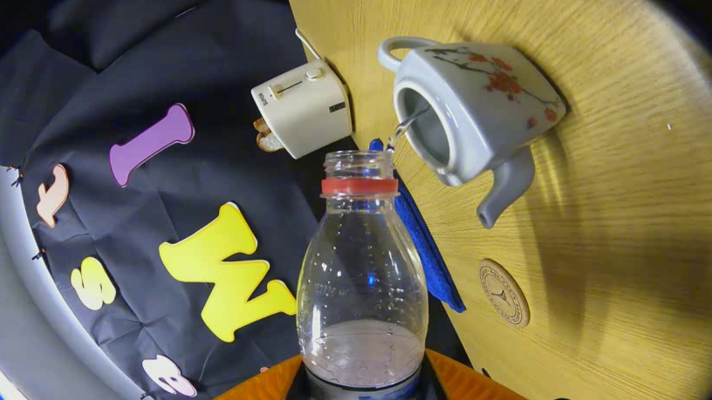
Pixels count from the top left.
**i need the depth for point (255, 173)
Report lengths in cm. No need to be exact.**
It's roughly 63 centimeters from the lens.

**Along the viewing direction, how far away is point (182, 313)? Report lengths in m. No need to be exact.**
0.62 meters from the camera.

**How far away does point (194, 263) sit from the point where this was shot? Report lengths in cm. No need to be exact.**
About 61 centimeters from the camera.

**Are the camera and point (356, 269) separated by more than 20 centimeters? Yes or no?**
no

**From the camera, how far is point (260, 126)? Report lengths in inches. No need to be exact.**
Point (260, 126) sits about 19 inches away.

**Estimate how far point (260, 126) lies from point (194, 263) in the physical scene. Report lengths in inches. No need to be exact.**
Around 17 inches, point to point.

